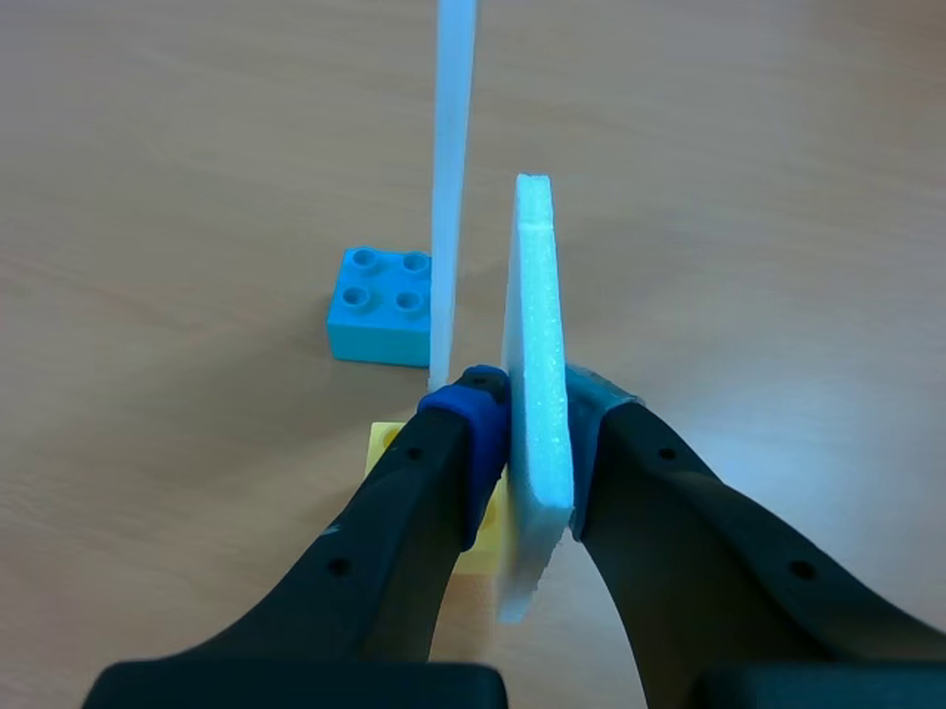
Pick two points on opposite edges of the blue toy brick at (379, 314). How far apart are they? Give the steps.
Real size ≈ 3.3 cm
Endpoints: (376, 363), (385, 251)
Size in pixels = √((385 - 376)² + (363 - 251)²) = 112 px
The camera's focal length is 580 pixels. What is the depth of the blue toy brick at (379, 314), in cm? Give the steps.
Distance = focal length × real size / size in pixels = 580 × 3.3 / 112 = 17.1 cm
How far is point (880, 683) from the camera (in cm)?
5.4
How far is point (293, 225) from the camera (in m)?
0.206
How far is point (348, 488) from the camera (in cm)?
15.5
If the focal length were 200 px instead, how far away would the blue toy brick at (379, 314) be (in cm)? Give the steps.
Distance = focal length × real size / size in pixels = 200 × 3.3 / 112 = 5.9 cm
